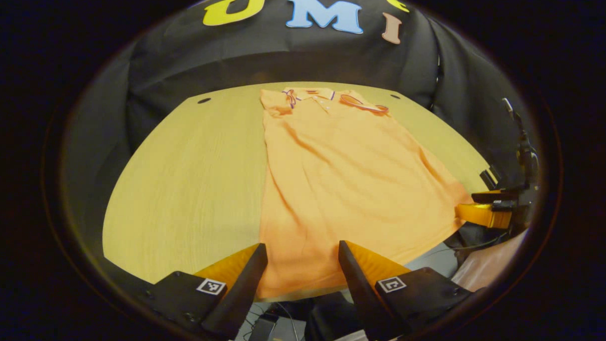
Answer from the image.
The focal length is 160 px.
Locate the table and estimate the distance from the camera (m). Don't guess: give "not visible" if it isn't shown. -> column 191, row 192, 0.194 m
